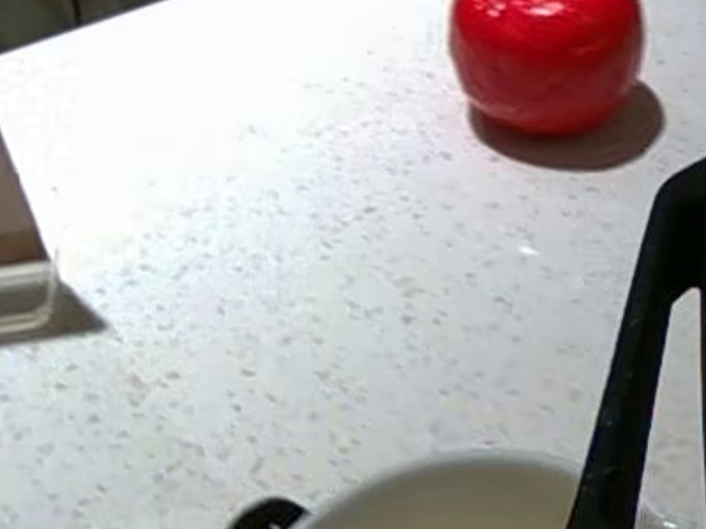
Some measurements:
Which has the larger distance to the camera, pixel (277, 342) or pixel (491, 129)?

Pixel (491, 129)

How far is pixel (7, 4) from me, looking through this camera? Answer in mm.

1818 millimeters

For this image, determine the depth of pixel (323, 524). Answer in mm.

230 millimeters

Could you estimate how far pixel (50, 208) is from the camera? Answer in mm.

456 millimeters

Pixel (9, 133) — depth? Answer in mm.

492 millimeters

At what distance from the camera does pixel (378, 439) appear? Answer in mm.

364 millimeters

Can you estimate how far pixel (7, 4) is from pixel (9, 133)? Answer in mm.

1409 millimeters

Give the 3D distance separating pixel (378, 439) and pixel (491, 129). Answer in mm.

157 millimeters

